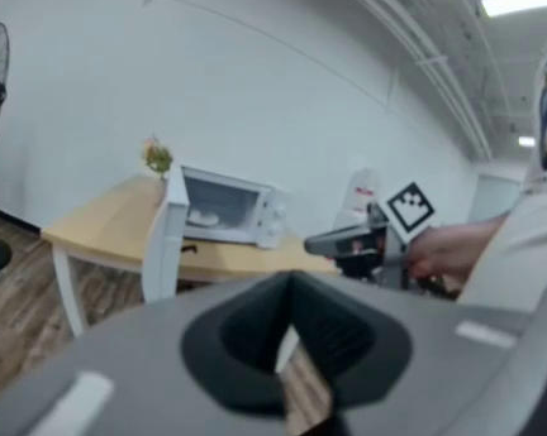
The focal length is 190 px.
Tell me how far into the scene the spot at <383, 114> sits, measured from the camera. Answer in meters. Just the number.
1.73
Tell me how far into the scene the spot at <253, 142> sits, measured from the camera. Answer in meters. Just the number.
1.37
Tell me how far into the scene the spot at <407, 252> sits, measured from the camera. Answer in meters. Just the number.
0.22
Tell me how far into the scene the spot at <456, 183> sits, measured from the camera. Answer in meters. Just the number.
3.04
